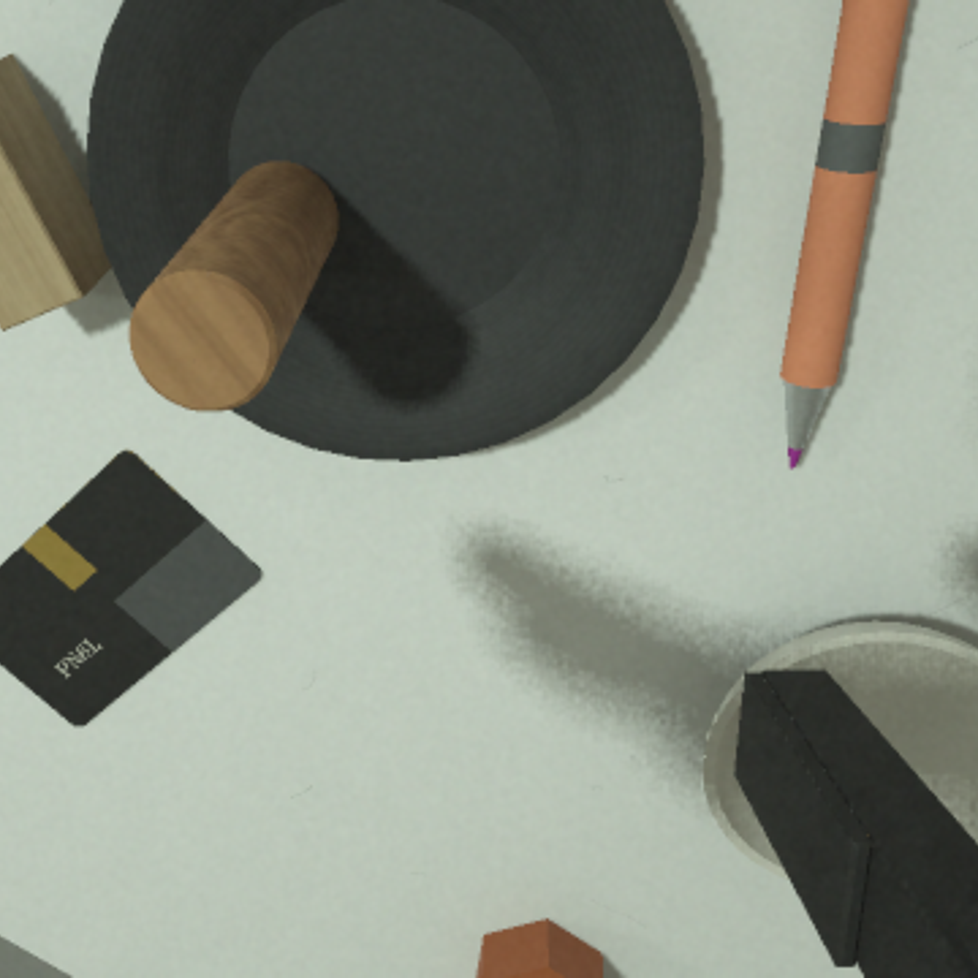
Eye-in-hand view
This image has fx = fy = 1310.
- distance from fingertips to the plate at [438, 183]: 19 centimetres.
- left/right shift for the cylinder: Left 1 centimetre.
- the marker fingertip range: 21 centimetres.
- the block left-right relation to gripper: Left.
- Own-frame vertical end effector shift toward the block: Up.
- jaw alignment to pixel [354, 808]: Right 1 centimetre and down 15 centimetres.
